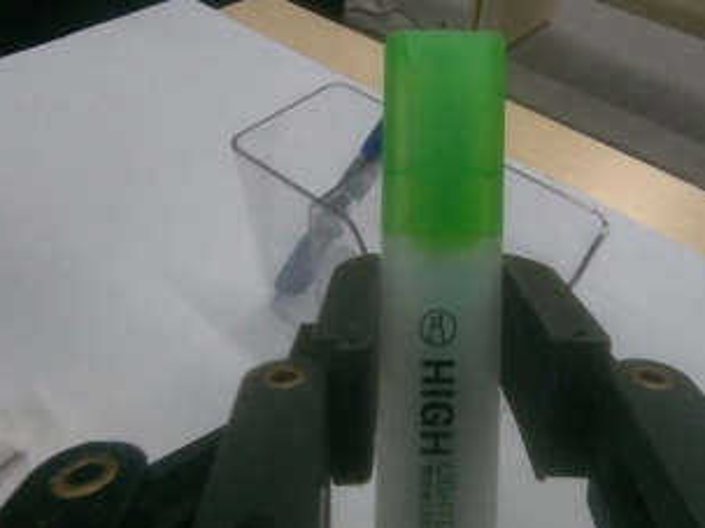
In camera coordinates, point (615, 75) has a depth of 175 cm.
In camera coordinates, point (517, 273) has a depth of 9 cm.
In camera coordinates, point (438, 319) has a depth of 8 cm.
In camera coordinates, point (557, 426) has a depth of 7 cm.
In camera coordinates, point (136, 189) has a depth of 32 cm.
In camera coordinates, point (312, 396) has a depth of 7 cm.
